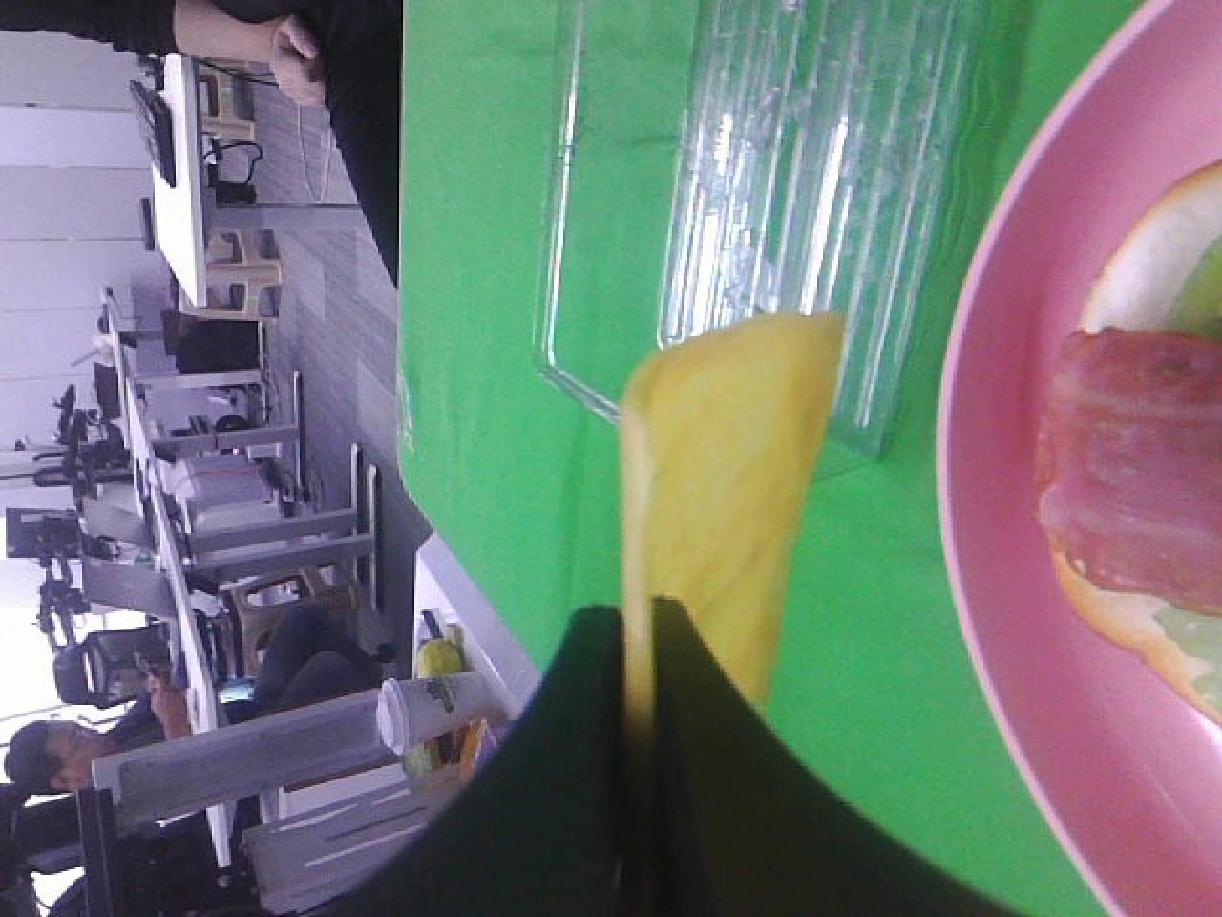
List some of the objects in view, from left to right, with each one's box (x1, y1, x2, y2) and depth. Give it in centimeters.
- black computer monitor: [6, 508, 80, 560], 401.5 cm
- white desk: [151, 55, 363, 308], 165.7 cm
- wooden chair: [179, 231, 283, 321], 412.4 cm
- wooden chair: [223, 565, 361, 676], 364.5 cm
- clear plastic container: [537, 0, 985, 464], 32.8 cm
- pink bowl: [938, 0, 1222, 915], 19.6 cm
- sandwich: [1035, 162, 1222, 724], 17.4 cm

